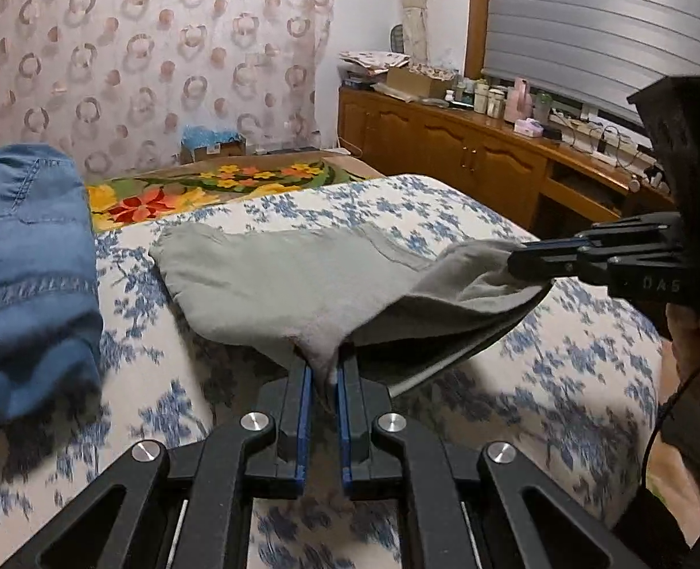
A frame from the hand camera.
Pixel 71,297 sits 0.170 metres from the camera.
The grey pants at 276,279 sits 0.302 metres from the camera.
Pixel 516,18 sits 1.387 metres from the camera.
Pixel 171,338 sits 0.241 metres from the camera.
